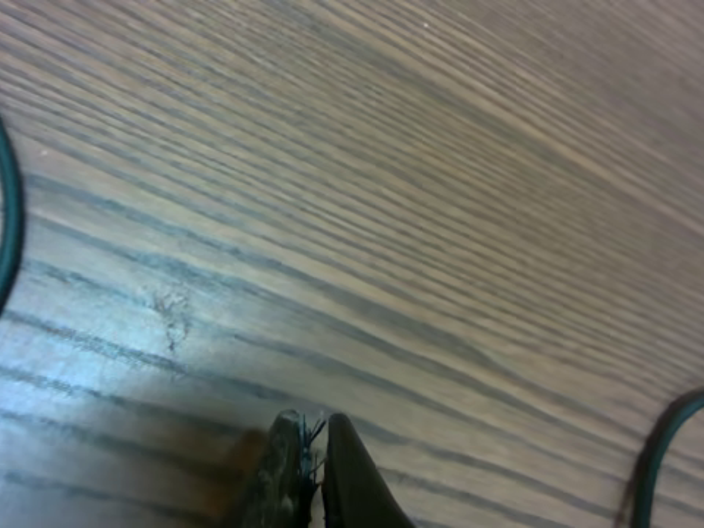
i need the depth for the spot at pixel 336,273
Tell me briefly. Around 5.3 inches.
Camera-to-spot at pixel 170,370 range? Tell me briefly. It's 4.3 inches away.
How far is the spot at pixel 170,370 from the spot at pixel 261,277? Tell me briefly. ~1.3 inches
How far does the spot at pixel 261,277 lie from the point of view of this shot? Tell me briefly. About 4.9 inches from the camera.
